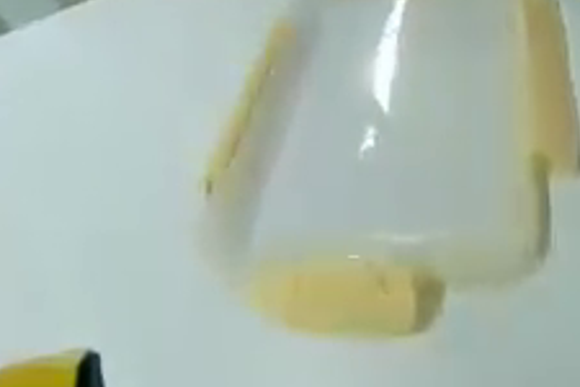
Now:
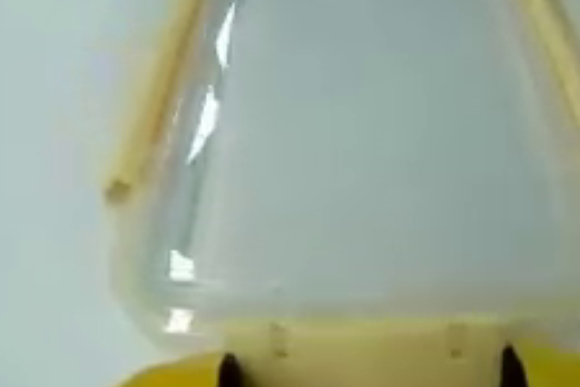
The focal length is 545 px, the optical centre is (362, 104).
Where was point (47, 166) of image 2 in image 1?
[182, 215]
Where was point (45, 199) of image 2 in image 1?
[178, 240]
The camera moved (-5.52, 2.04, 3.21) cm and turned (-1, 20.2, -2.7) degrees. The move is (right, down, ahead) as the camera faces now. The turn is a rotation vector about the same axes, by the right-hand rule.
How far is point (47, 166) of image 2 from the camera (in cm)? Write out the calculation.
Match in image 1: (182, 215)
Lens distortion: too large to triangulate
Estimated depth ≈ 16.6 cm
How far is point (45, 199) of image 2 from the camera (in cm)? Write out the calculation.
Match in image 1: (178, 240)
Lens distortion: too large to triangulate
Estimated depth ≈ 15.6 cm
